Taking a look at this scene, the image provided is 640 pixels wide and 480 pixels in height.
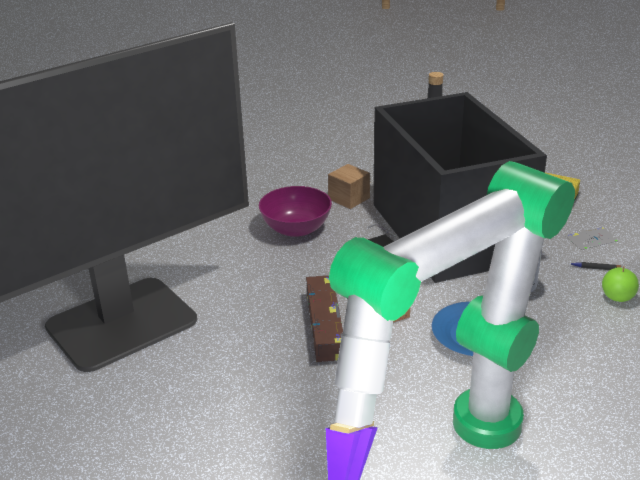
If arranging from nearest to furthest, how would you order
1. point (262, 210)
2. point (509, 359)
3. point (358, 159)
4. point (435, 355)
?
point (509, 359), point (435, 355), point (262, 210), point (358, 159)

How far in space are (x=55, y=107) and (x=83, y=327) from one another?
0.403 m

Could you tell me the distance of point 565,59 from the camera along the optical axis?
244.9 cm

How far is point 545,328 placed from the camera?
1.421 meters

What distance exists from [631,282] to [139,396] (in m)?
0.832

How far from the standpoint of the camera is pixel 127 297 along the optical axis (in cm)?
144.8

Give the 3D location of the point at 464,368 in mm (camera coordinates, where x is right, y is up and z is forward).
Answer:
(227, -202, 1341)

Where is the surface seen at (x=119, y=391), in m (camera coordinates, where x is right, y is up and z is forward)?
(-0.309, -0.233, 1.315)

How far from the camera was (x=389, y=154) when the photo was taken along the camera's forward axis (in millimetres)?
1631

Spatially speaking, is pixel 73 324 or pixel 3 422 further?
pixel 73 324

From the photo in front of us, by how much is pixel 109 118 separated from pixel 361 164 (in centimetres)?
77.4

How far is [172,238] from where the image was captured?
168.5 cm

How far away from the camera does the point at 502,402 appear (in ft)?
3.859

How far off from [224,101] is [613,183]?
906mm

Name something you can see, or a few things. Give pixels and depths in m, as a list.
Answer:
- box (324,318): 1.397 m
- card (591,238): 1.648 m

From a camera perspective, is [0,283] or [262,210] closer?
[0,283]

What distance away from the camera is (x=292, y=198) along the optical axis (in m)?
1.742

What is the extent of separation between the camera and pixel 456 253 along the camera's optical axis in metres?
1.017
